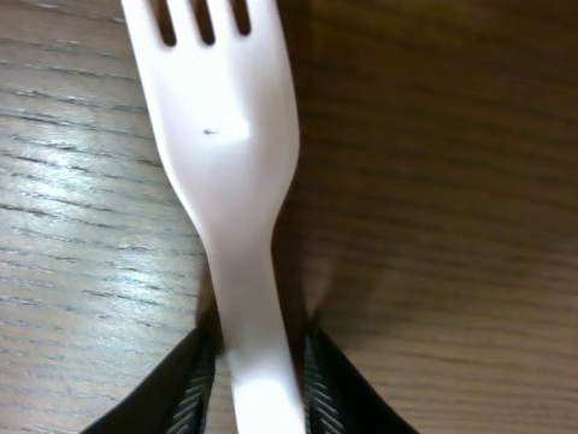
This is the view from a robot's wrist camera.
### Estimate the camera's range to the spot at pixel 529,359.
about 4.1 inches

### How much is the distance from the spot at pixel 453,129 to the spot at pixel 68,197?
about 3.0 inches

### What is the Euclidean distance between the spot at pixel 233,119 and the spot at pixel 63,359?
about 3.1 inches

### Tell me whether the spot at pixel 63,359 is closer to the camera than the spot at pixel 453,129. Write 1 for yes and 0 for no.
0

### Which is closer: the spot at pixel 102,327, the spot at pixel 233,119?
the spot at pixel 233,119

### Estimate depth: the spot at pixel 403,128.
about 2.9 inches

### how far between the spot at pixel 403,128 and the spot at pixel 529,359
about 2.8 inches

